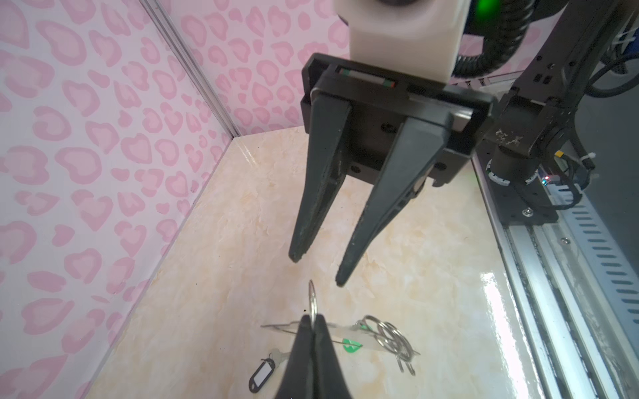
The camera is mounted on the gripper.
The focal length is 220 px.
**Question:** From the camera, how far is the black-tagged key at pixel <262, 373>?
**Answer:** It's 13.6 inches away.

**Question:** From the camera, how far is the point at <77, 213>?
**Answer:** It's 17.6 inches away.

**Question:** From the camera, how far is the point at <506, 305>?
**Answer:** It's 12.0 inches away.

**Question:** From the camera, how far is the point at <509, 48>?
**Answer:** It's 3.8 inches away.

